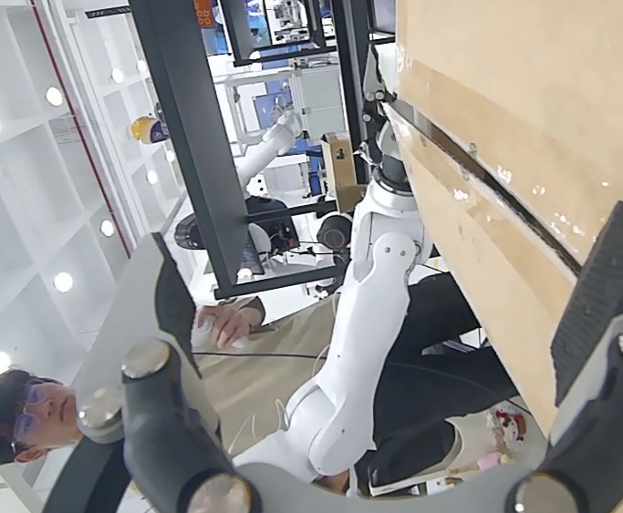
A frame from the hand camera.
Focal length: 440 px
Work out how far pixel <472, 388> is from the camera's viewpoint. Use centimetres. approximately 99.1 centimetres
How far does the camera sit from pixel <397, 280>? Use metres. approximately 0.540 metres
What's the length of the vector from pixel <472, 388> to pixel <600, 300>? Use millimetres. approximately 1008 millimetres
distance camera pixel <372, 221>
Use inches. approximately 20.9 inches
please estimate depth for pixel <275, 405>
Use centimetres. approximately 96.8 centimetres
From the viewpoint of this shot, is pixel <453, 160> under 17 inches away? yep
